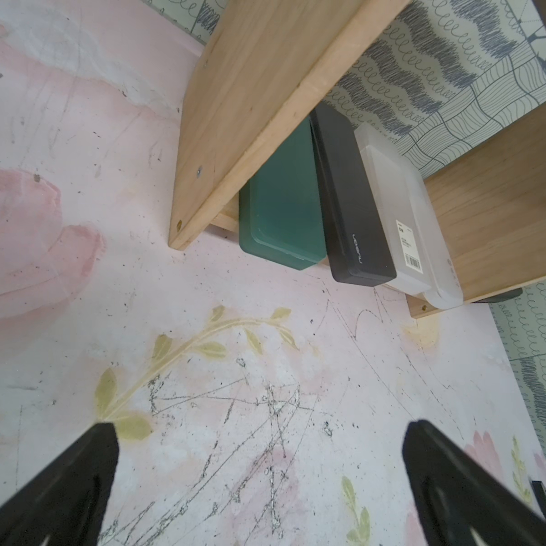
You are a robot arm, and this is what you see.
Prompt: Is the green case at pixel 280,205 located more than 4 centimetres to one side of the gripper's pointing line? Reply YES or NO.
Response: NO

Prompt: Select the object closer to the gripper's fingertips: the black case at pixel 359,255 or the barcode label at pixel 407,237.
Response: the black case

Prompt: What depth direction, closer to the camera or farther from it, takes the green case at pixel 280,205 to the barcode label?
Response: farther

